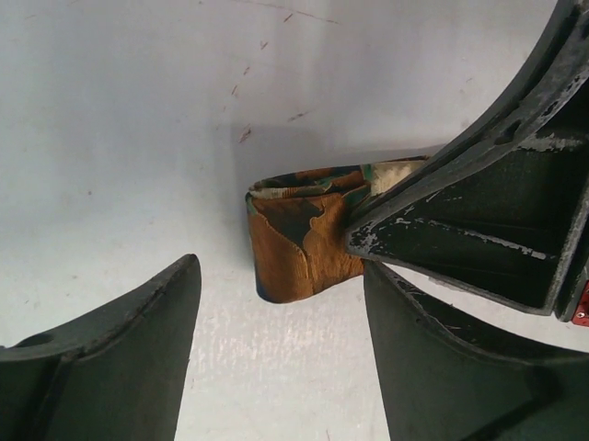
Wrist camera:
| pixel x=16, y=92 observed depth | 15 centimetres |
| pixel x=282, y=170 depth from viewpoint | 20 centimetres |
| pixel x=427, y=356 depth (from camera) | 8 centimetres |
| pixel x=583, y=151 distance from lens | 12 centimetres |
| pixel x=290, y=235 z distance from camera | 17 centimetres |
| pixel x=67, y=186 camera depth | 16 centimetres |
